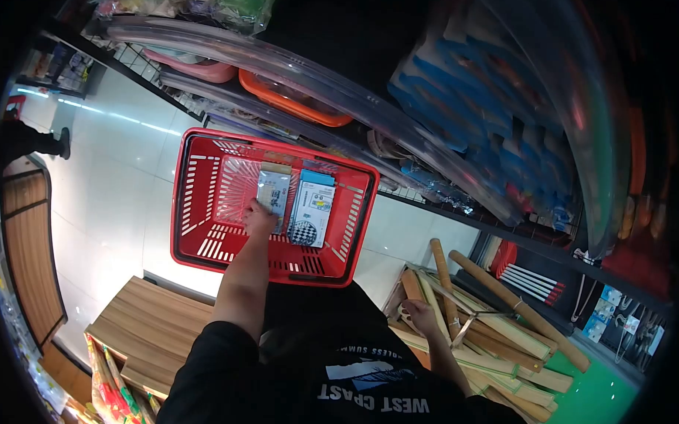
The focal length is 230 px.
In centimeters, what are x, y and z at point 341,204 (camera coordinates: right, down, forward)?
(0.6, -2.3, 70.1)

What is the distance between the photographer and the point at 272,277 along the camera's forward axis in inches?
20.84

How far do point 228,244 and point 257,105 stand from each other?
1.224 feet

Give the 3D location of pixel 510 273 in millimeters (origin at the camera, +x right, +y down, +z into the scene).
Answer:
(1399, 492, 1415)

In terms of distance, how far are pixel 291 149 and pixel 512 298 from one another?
149.8cm

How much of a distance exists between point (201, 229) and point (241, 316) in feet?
1.289

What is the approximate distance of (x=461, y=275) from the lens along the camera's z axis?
1.636 m

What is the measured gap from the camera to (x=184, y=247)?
45.0 centimetres

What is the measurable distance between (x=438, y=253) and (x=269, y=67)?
1.533m

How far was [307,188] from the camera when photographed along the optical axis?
0.676 meters

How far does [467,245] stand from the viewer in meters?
1.749

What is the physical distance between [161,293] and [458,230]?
226.4 cm

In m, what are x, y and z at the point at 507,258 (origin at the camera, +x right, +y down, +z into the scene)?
(1.367, 0.371, 1.454)

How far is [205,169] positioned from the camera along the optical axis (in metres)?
0.528

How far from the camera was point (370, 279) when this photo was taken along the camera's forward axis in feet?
4.954

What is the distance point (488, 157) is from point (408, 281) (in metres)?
1.303

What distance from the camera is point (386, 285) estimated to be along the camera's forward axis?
1.549 meters

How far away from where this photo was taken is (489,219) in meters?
0.500
